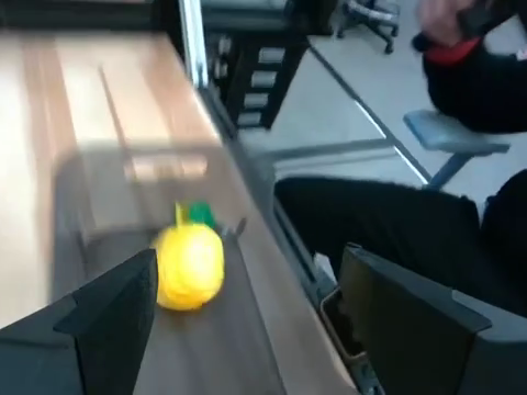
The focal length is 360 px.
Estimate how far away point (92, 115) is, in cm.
35.8
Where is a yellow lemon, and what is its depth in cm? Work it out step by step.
Position in the image: (187, 245)
Opposite edges: (188, 224), (191, 308)
Apparent size = √((191 - 188)² + (308 - 224)²) = 84 px
Actual size ≈ 5.3 cm
Depth = focal length · actual size / apparent size = 360 · 5.3 / 84 = 22.7 cm
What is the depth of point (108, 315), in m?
0.069
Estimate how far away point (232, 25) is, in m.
0.517
